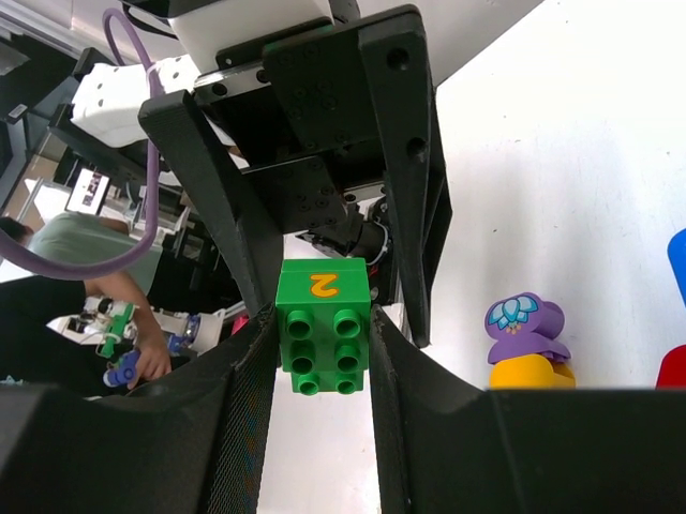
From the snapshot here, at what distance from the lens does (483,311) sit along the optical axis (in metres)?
0.458

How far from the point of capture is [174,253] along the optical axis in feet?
7.655

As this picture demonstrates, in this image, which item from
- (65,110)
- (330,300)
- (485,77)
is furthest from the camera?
(485,77)

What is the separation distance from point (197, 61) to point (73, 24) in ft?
2.578

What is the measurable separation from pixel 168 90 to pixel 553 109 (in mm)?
402

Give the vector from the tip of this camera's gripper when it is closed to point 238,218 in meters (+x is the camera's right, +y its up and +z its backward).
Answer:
(-0.039, 0.036, -0.031)

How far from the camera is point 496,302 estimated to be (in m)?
0.406

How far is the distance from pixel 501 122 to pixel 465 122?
0.236ft

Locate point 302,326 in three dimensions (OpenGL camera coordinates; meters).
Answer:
(-0.014, -0.022, -0.145)

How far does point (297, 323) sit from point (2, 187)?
420.6cm

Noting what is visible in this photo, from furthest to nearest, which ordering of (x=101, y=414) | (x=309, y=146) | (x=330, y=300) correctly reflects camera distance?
(x=309, y=146) → (x=330, y=300) → (x=101, y=414)

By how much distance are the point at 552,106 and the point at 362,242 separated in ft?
0.964

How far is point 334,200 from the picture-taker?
215mm

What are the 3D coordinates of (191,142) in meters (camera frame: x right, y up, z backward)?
(-0.060, 0.048, -0.166)

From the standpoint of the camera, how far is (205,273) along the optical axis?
2.360 meters

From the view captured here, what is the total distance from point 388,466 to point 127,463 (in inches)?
2.18

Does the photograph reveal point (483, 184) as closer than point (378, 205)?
Yes

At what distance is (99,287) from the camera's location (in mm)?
1073

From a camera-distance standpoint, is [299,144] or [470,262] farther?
[470,262]

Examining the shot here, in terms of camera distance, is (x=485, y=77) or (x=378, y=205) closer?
(x=485, y=77)

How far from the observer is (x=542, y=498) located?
0.030 metres

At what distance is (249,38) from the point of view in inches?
6.20

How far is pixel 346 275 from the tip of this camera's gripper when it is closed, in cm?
1.4

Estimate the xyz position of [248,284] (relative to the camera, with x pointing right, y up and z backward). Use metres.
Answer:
(-0.041, -0.009, -0.183)

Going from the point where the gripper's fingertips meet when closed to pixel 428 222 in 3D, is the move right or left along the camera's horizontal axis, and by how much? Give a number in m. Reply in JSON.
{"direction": "right", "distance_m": 0.044}

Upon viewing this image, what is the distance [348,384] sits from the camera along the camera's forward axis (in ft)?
0.521

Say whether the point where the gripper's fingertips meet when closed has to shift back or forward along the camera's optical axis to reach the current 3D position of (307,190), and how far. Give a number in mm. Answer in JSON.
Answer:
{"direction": "forward", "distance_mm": 60}
